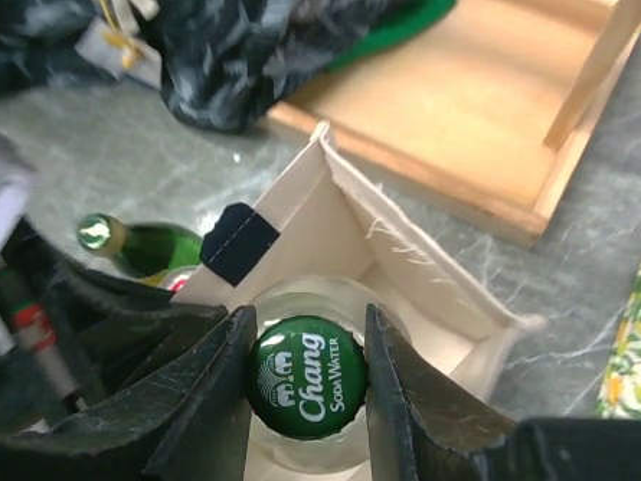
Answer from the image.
**Question:** For this image, determine the depth of the point at (555, 15).
**Answer:** 53.9 cm

**Question:** For this image, determine the depth of the point at (68, 212).
**Answer:** 59.1 cm

**Question:** For this image, determine the depth of the point at (151, 234).
**Answer:** 42.6 cm

**Question:** For this image, determine the depth of the point at (205, 272).
**Answer:** 29.0 cm

**Question:** For this image, determine the depth of the point at (399, 118).
**Answer:** 54.9 cm

